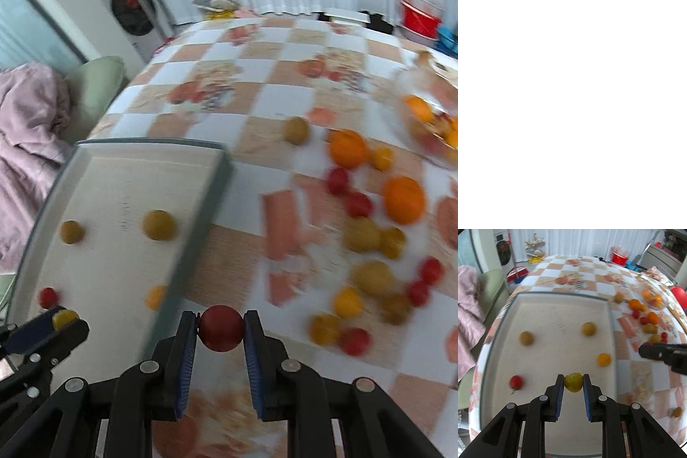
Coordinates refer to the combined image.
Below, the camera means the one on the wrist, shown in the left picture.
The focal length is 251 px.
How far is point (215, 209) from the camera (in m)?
0.206
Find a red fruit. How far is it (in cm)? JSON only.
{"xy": [221, 327], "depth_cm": 11.6}
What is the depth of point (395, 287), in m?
0.151
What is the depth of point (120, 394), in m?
0.061
